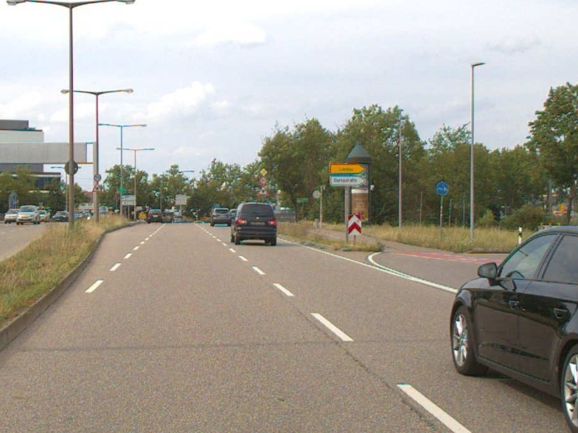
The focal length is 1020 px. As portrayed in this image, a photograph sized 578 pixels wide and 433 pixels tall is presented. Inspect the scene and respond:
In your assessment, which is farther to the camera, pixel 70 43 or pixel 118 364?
pixel 70 43

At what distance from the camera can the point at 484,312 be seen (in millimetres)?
9323

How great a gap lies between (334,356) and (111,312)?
482cm

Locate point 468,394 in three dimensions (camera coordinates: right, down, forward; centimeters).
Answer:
(149, 141, 868)

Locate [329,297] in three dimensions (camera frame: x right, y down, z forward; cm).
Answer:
(69, 132, 1755)

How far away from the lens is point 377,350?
36.2 ft

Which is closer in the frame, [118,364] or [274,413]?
[274,413]

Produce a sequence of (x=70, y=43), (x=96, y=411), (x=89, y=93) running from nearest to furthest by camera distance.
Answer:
(x=96, y=411), (x=70, y=43), (x=89, y=93)

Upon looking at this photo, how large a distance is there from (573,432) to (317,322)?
21.2ft

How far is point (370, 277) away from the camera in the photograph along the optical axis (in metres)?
23.2

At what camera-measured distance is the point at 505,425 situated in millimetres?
7392

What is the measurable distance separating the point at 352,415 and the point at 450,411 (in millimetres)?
796

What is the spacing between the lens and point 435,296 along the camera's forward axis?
18398 mm

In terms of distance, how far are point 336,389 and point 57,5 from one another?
3828cm

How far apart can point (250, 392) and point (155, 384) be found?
2.85 feet

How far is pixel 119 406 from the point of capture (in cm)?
765

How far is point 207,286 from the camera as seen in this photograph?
63.1ft

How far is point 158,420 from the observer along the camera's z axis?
23.8 feet

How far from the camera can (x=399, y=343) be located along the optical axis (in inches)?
460

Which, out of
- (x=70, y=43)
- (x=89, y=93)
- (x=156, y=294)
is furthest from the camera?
(x=89, y=93)

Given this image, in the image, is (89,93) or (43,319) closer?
(43,319)

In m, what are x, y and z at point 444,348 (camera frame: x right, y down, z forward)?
(1.68, 1.37, 11.35)

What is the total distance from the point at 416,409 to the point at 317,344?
3573 millimetres
